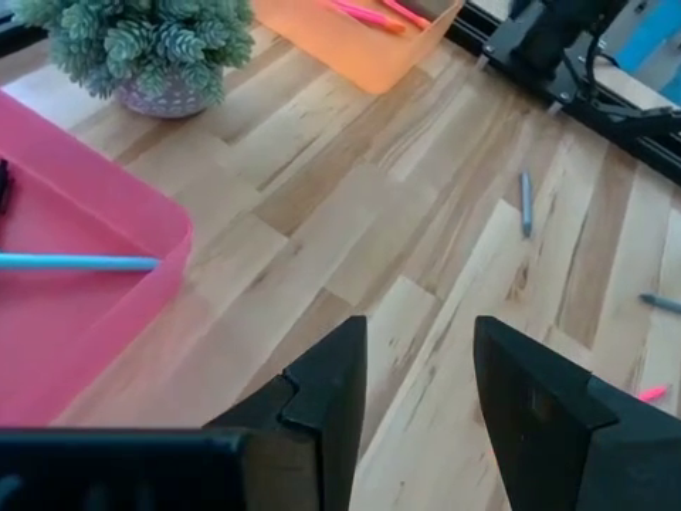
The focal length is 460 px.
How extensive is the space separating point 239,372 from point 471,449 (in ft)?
0.556

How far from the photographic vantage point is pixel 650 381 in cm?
37.6

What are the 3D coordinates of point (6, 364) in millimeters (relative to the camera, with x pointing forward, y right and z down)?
(284, -193, 63)

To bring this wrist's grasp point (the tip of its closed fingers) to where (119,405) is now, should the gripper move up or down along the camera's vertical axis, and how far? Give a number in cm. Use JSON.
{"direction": "down", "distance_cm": 6.9}

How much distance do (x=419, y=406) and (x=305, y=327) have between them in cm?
9.9

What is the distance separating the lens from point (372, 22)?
546 millimetres

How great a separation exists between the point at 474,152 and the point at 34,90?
0.396 meters

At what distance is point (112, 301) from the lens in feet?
1.037

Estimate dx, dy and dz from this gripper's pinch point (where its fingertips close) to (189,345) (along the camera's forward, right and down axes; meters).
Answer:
(0.205, -0.120, 0.039)

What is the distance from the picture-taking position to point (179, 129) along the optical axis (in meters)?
0.404

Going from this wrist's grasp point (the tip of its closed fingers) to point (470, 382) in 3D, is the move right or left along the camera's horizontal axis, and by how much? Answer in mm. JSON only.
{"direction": "right", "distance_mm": 78}

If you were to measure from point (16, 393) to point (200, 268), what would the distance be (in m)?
0.126

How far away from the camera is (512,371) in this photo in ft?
0.262

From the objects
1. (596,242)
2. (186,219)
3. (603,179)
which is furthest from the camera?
(603,179)

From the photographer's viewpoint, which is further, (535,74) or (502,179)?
(535,74)

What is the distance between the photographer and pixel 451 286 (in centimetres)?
38.3

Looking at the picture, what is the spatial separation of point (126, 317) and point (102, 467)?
257mm

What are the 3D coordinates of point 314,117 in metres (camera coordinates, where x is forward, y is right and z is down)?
(0.450, -0.024, -0.134)

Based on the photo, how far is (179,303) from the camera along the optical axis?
0.327 meters

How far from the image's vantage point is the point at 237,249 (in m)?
0.358

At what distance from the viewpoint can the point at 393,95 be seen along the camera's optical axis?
49.5cm

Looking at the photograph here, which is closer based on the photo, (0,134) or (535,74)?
(0,134)

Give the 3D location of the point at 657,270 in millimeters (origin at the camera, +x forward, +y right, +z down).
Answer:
(450, 334, 15)

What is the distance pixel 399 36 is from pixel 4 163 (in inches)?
16.56

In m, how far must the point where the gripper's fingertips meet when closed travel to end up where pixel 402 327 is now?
0.249

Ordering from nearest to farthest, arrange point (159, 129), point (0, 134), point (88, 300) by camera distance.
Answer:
1. point (88, 300)
2. point (0, 134)
3. point (159, 129)

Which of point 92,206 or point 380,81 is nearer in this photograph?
point 92,206
